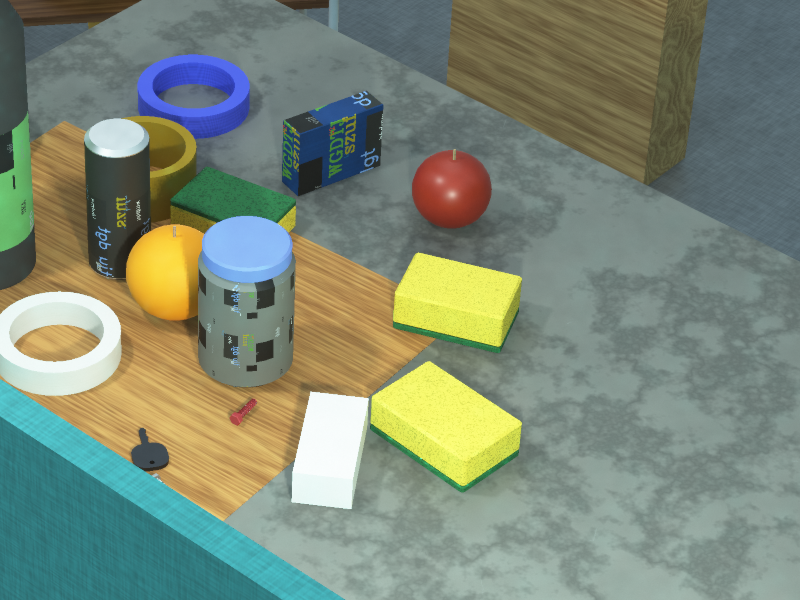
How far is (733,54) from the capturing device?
3665mm

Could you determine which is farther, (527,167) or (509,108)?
(509,108)

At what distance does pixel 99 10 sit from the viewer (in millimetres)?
3229

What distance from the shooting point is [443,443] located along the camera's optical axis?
191.5 centimetres

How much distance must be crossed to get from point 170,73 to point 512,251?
1.276ft

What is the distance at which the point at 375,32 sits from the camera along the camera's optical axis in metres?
3.664

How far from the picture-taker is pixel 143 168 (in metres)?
2.047

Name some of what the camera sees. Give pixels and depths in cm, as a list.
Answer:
- bolt [242, 412]: 197.4 cm

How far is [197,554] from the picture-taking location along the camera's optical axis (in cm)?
120.4

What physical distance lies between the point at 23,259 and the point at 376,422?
34.7cm

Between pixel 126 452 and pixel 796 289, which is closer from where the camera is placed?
pixel 126 452

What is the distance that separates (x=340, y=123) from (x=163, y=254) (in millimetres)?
249

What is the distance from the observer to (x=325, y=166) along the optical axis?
2.213 meters

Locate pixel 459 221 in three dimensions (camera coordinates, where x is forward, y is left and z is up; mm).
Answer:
(2160, -51, 68)

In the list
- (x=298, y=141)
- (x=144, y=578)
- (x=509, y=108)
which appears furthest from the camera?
(x=509, y=108)

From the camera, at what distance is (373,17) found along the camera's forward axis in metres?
3.696

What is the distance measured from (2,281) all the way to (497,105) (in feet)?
4.932

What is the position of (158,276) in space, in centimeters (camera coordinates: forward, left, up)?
(202.1, 19.5, 1.9)
